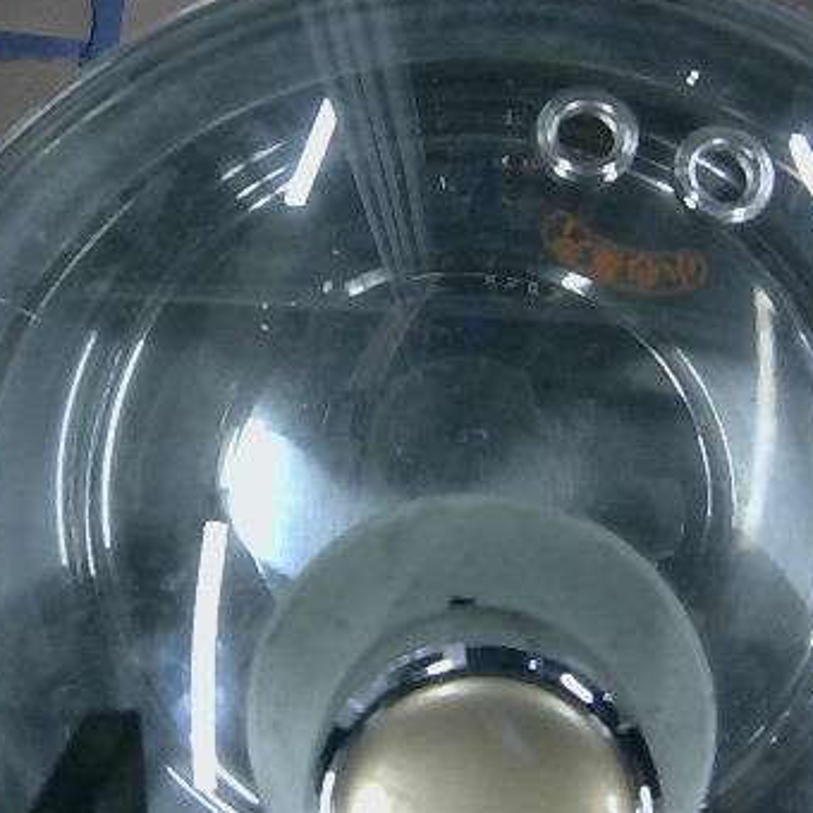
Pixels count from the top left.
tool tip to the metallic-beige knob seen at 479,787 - 1 inch
